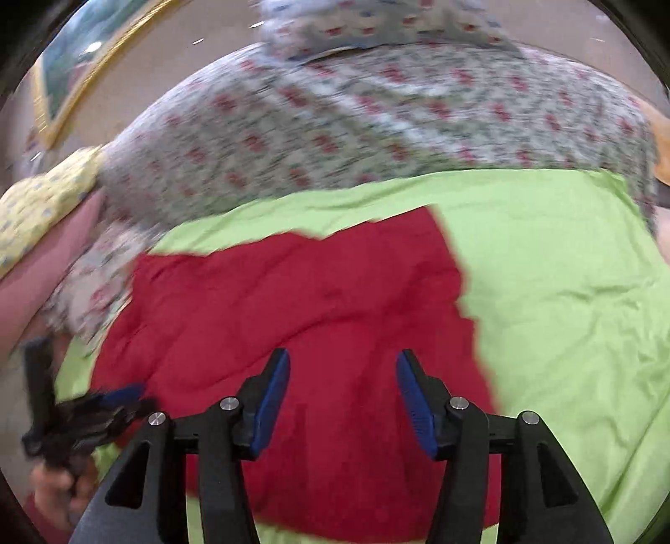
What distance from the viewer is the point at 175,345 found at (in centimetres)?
22.1

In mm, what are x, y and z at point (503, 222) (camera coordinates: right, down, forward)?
(261, -102, 342)

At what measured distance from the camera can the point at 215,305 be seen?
25.0cm

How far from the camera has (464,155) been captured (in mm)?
435

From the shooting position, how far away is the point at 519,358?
0.204 m

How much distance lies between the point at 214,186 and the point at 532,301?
644 mm

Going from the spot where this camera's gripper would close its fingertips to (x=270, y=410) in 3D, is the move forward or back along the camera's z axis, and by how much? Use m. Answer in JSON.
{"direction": "back", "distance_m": 0.047}

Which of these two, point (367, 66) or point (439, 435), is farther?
point (367, 66)

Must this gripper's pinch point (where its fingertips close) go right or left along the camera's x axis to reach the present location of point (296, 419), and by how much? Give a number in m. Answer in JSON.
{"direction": "left", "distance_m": 0.030}

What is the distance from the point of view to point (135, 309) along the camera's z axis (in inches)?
11.26

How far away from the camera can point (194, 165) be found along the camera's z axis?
48.3 centimetres

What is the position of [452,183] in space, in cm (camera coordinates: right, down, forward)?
(21.7, -19.8, 43.7)

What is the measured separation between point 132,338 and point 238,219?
1.143 feet

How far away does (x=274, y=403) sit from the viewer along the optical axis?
0.088 metres

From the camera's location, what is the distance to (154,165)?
475mm

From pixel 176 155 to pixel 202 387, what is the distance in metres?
0.554

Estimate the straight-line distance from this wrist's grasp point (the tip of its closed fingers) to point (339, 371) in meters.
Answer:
0.049

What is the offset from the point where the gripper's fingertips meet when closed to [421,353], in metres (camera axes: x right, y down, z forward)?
(0.056, 0.010, 0.041)

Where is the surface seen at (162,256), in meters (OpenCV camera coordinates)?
(-0.270, -0.045, 0.323)

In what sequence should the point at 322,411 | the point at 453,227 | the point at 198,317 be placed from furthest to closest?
the point at 453,227, the point at 198,317, the point at 322,411

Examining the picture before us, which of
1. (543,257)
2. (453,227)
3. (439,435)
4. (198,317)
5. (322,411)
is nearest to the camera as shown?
(439,435)

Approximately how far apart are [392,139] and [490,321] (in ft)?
1.249

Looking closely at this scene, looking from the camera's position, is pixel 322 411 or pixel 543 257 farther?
pixel 543 257

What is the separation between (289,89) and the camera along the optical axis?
38.0 centimetres

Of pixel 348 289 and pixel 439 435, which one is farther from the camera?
pixel 348 289

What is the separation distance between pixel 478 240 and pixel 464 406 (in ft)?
1.074

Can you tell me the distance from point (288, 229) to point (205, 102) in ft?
1.135
